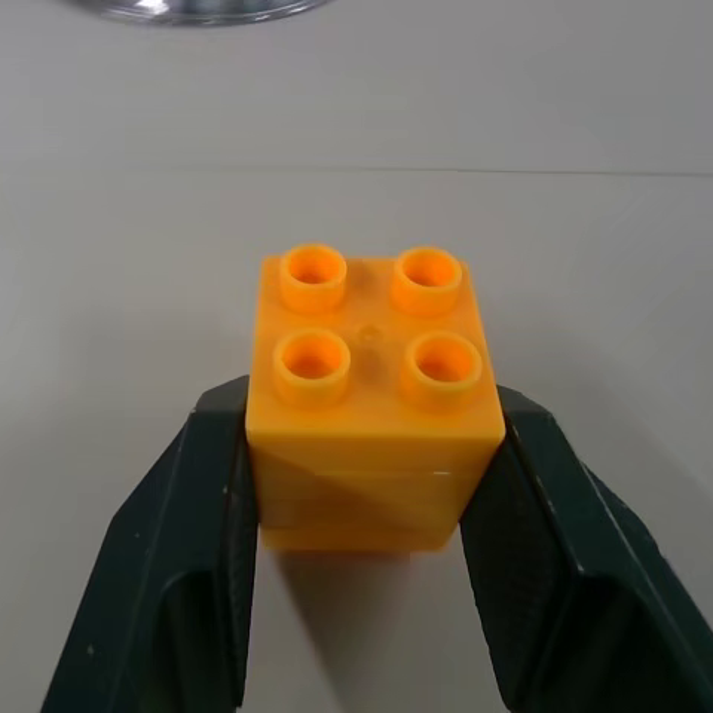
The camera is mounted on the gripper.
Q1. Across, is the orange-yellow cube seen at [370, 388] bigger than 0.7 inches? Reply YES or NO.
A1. YES

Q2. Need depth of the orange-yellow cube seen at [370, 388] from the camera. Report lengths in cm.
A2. It's about 7.3 centimetres away.

